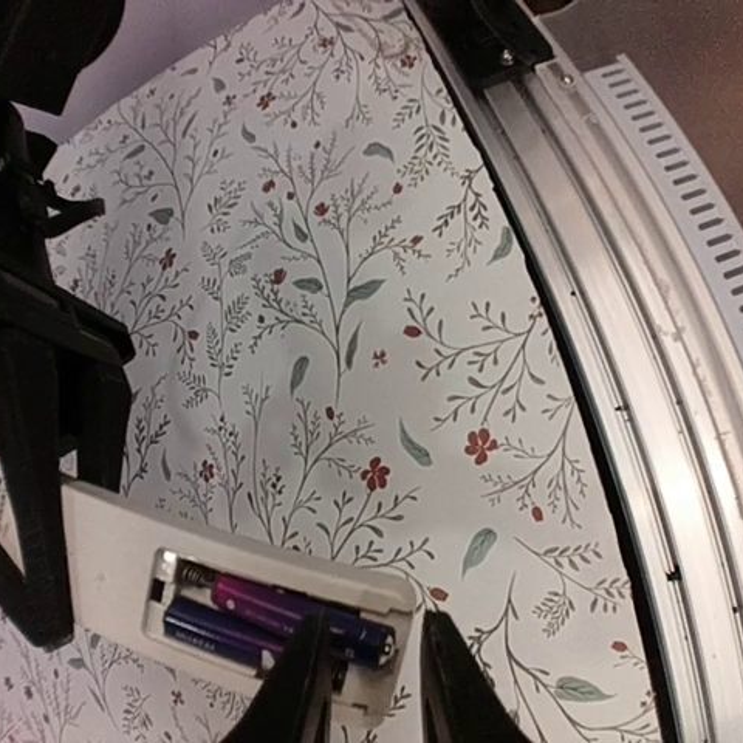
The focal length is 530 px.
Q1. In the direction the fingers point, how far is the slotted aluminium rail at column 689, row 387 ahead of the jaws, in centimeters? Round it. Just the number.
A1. 16

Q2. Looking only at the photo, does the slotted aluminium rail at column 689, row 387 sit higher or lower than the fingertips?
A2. higher

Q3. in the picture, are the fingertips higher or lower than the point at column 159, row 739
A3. higher

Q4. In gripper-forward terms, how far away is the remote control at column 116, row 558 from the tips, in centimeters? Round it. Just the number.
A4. 2

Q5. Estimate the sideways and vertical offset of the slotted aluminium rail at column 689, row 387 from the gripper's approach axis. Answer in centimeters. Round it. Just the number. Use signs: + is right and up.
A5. 17, -3

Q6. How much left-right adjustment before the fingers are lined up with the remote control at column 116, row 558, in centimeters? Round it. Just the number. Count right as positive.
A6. -6

